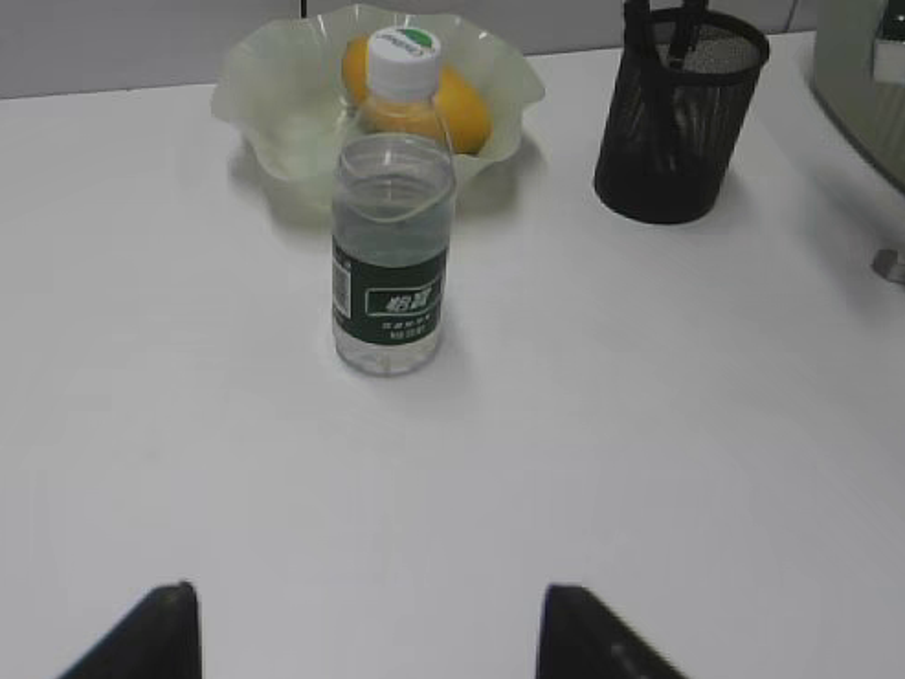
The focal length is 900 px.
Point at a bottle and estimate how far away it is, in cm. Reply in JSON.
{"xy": [393, 175], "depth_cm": 40.0}
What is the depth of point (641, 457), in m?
0.445
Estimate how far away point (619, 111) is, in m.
0.544
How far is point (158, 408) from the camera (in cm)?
46.5
